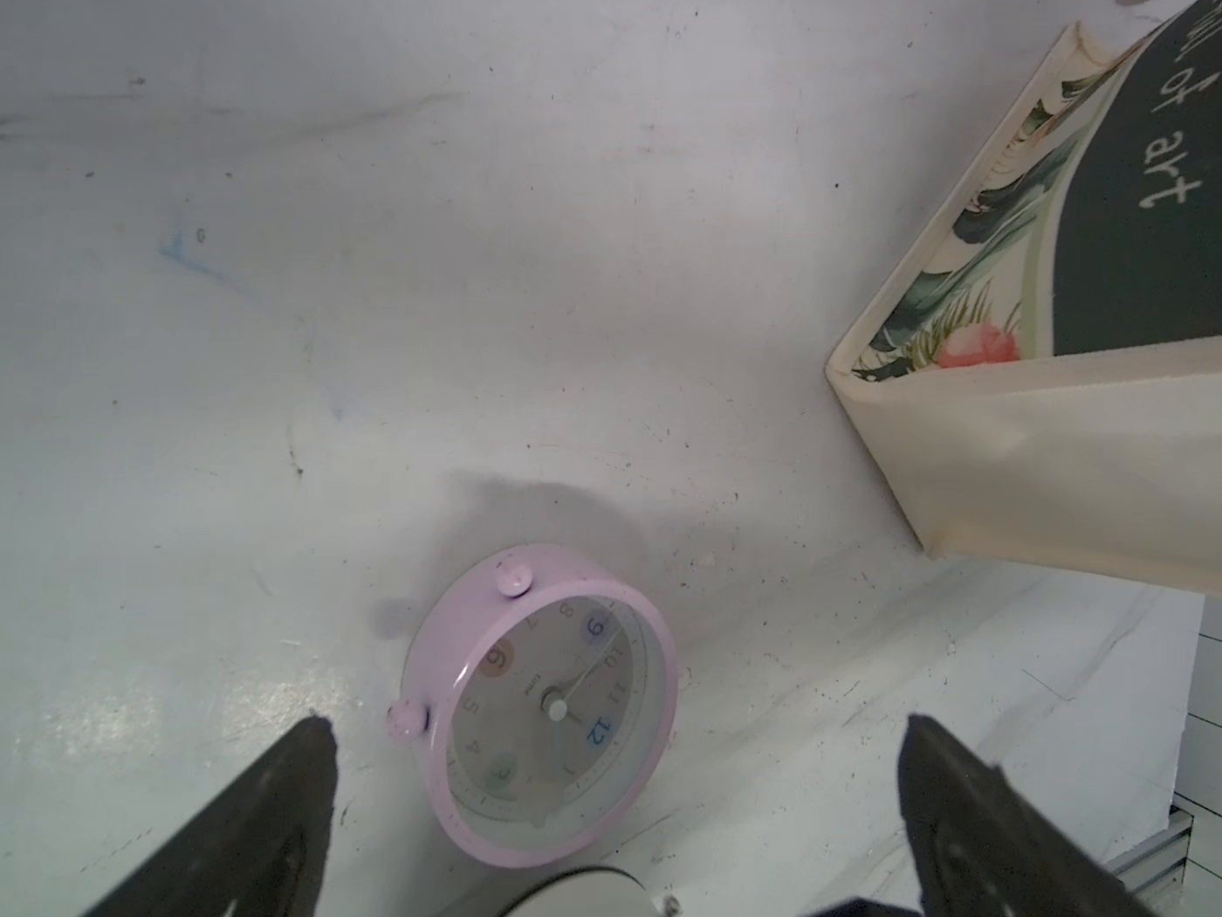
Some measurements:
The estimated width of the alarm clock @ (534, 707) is 8.8 cm.
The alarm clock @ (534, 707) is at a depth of 18.6 cm.
